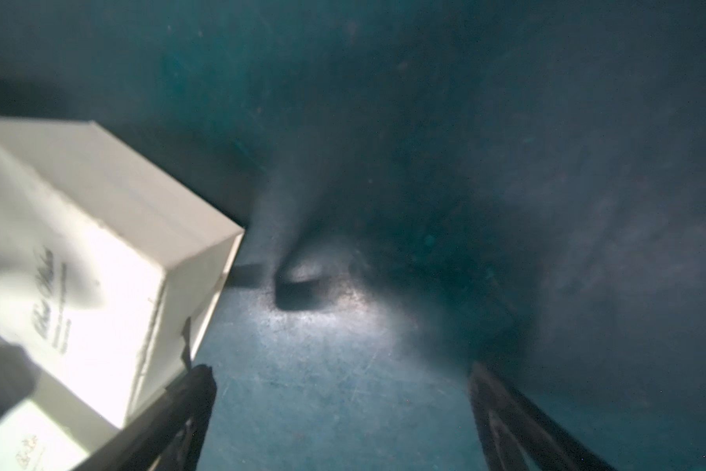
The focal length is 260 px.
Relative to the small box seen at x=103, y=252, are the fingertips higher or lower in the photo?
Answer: In the photo, the fingertips appear lower than the small box seen at x=103, y=252.
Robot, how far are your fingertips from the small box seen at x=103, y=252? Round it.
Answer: The small box seen at x=103, y=252 sits 0.08 metres from the gripper's fingertips.
